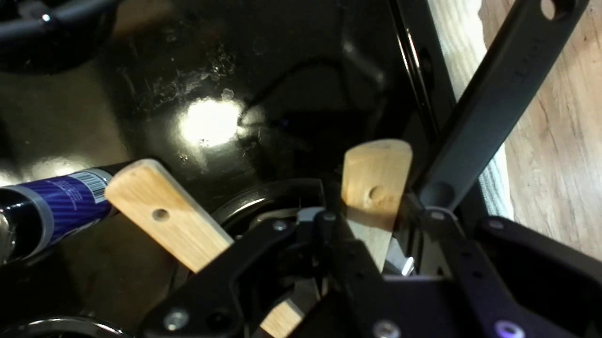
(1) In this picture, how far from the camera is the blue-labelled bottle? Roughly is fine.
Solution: 233 millimetres
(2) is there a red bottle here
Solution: no
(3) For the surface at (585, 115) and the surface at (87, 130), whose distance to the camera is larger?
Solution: the surface at (585, 115)
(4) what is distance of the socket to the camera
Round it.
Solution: not in view
